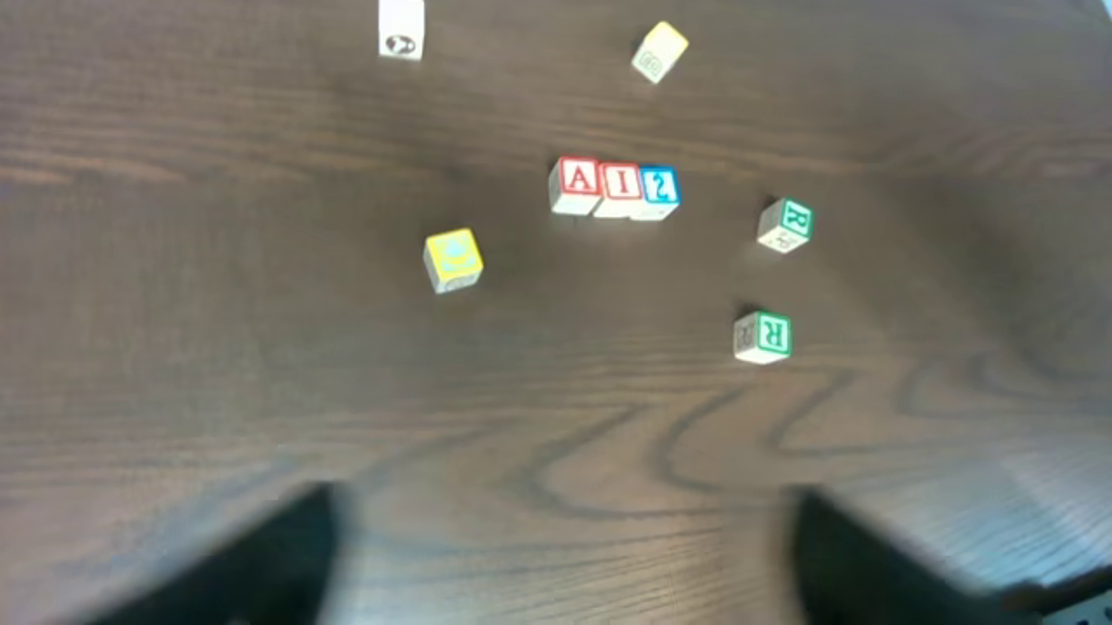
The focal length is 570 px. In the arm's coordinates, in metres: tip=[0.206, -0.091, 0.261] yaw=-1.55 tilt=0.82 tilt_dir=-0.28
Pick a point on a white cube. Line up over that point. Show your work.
White cube: pixel (786, 226)
Spot straight below the gripper: (419, 499)
Error right in the image ≈ 0.262 m
Error up in the image ≈ 0.209 m
Image right, in the arm's axes = (cos(yaw), sin(yaw)) = (cos(-1.55), sin(-1.55)) = (0.021, -1.000)
Image up, in the arm's axes = (-sin(yaw), cos(yaw)) = (1.000, 0.021)
Move = error right × image right + error up × image up = 0.262 × (0.021, -1.000) + 0.209 × (1.000, 0.021) = (0.215, -0.258) m
New position = tip + move = (0.206, -0.091) + (0.215, -0.258) = (0.421, -0.349) m
Distance to move = √(0.215² + (-0.258)²) = 0.336 m
Lined up before the move (within 0.02 m)? 0.336 ≥ 0.02, so no
